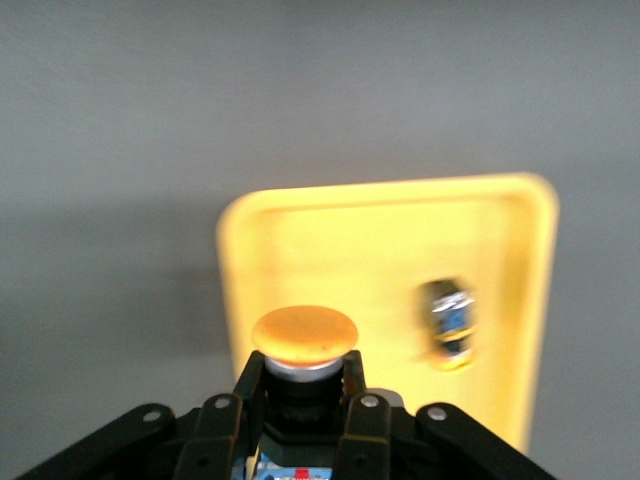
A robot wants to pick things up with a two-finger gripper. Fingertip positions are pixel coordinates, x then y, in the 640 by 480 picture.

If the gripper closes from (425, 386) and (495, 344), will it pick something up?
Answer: No

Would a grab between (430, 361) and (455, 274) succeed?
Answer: Yes

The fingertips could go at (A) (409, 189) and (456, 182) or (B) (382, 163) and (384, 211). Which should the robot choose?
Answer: B

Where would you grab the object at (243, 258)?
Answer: [[411, 222], [425, 147]]

